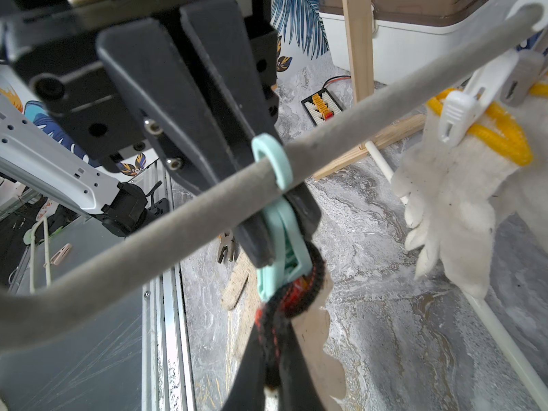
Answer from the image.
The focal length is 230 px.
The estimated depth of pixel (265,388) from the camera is 3 inches.
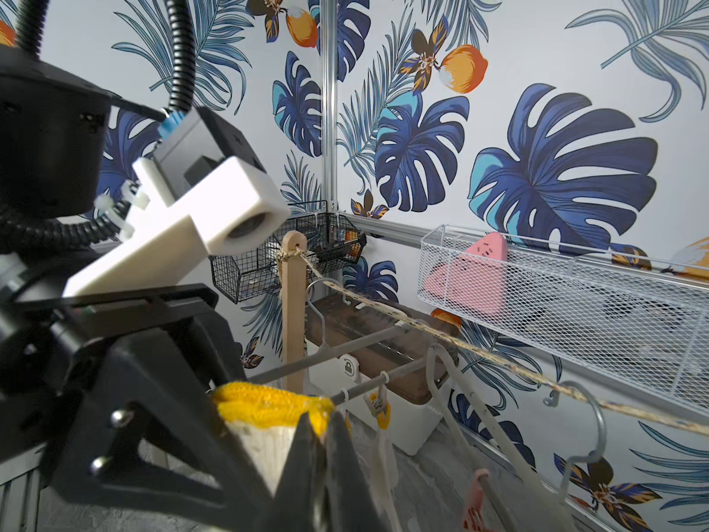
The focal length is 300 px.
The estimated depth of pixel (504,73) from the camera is 21 inches.
